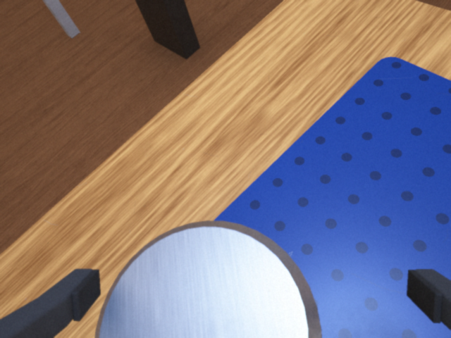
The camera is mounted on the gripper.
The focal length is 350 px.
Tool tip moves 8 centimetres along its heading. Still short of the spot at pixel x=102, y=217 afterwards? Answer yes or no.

yes

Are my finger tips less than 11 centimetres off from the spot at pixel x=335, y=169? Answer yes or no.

no

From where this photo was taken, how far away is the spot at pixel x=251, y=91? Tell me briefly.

30.2 centimetres.

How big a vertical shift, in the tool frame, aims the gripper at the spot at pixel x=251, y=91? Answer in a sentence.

Move 8.0 centimetres up.

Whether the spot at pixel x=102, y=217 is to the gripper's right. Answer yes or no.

no

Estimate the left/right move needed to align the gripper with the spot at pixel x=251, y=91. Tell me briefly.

About 0.8 centimetres right.

